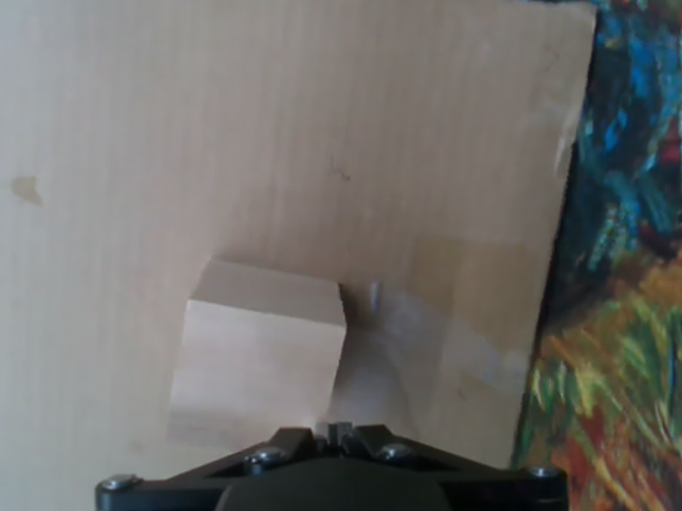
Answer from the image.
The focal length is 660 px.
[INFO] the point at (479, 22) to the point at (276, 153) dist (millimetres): 102
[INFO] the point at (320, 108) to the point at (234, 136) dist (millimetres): 39
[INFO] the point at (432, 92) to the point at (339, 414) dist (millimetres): 155
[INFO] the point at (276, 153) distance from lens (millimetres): 289
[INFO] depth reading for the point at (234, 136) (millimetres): 287
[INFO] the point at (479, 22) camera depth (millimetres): 281
